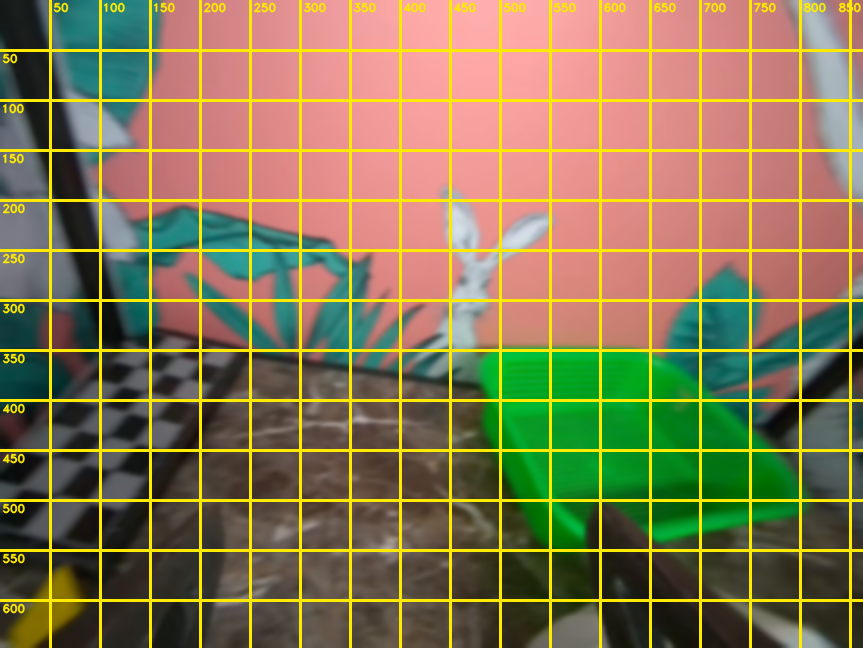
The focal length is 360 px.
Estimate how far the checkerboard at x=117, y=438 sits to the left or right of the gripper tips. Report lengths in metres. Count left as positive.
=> 0.308
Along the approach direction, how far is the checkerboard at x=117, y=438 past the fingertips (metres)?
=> 0.233
